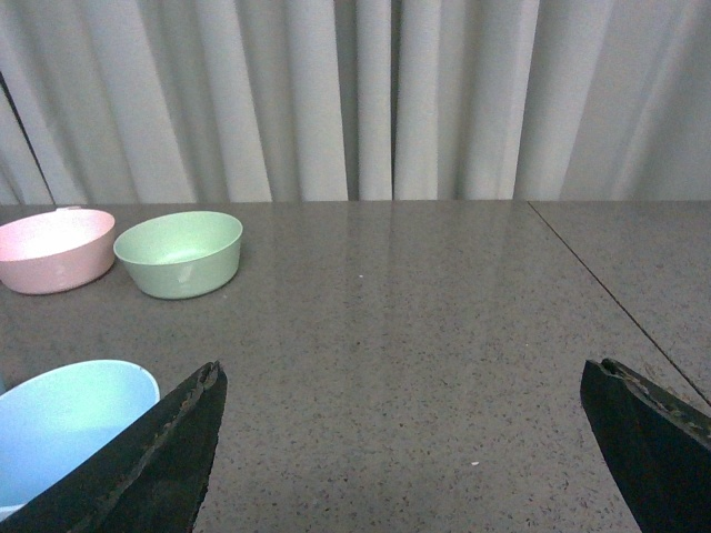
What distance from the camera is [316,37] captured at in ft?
1.702

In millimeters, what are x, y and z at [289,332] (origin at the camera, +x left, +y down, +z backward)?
(55, 51, -366)

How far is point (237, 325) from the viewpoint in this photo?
37.4 cm

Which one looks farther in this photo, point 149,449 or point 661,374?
point 661,374

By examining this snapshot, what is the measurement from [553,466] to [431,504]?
7.7 centimetres

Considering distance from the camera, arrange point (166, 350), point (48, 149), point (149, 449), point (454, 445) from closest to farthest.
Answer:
point (149, 449) → point (454, 445) → point (166, 350) → point (48, 149)

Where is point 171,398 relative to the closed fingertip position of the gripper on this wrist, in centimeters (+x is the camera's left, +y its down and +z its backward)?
(4.2, 0.1, 1.8)

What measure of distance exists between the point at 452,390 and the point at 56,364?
298mm

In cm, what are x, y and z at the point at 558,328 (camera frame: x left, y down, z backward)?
(-16.9, 4.7, -36.8)

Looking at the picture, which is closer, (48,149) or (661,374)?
(661,374)

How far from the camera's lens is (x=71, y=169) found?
61.4 centimetres

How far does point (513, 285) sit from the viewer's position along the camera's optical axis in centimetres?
42.7

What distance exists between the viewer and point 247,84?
1.829ft

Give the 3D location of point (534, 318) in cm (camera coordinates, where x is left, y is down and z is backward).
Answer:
(-15.4, 4.0, -38.1)

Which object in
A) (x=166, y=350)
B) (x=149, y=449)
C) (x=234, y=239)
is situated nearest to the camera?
(x=149, y=449)

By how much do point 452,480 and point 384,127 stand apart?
45.8cm

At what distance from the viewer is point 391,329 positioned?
369mm

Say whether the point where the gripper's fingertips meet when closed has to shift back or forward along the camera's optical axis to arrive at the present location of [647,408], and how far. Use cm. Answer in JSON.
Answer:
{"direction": "back", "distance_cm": 2.1}

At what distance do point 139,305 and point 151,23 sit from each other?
35.6 cm

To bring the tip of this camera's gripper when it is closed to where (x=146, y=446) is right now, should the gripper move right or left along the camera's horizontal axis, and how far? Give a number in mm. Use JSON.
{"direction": "left", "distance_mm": 41}

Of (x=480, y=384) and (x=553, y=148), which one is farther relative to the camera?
(x=553, y=148)

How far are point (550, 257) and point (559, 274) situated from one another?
0.040 m

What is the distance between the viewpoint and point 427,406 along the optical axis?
0.295 meters

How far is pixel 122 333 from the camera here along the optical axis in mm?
367

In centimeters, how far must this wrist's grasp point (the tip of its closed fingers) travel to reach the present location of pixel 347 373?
23.0

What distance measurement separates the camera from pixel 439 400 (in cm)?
30.0
